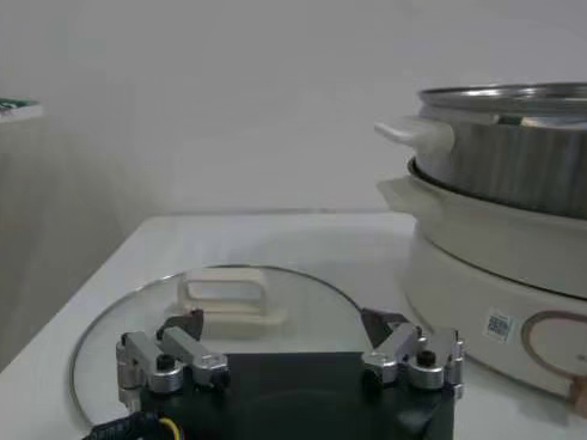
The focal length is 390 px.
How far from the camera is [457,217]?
1.070 feet

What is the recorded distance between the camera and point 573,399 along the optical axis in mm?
295

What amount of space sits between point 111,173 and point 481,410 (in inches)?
25.91

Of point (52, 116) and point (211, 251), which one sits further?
point (52, 116)

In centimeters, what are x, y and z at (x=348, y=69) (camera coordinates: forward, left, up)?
(64.6, -8.8, 24.3)

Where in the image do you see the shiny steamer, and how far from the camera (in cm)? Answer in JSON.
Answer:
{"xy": [546, 156], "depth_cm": 26.0}

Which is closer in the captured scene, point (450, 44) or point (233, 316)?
point (233, 316)

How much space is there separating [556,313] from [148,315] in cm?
36.5

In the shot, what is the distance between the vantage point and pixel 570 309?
0.909 ft

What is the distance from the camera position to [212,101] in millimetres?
657

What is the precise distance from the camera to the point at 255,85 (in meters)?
0.650

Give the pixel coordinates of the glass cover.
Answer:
(310,317)

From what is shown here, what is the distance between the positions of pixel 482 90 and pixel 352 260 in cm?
25.5

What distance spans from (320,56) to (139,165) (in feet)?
1.203

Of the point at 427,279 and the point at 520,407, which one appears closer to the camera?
the point at 520,407

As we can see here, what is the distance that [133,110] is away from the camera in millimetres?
659

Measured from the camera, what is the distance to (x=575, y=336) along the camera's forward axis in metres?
0.281

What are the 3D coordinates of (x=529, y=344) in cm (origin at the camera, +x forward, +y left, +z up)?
(30.0, -17.2, -9.2)

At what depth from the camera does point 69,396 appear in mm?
307
